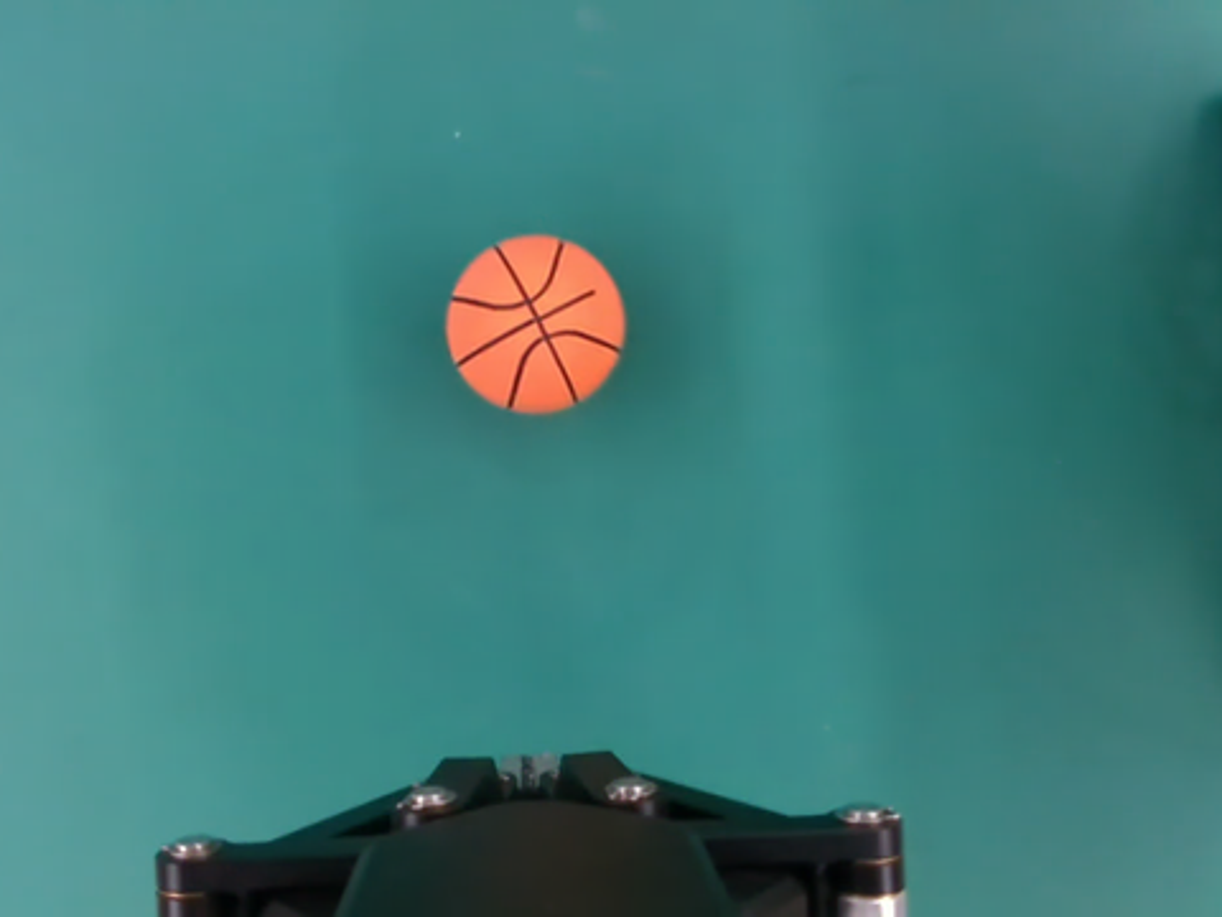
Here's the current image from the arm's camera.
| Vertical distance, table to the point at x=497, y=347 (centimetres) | 5.1 |
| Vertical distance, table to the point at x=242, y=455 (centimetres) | 0.0 |
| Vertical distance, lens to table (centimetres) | 42.8 |
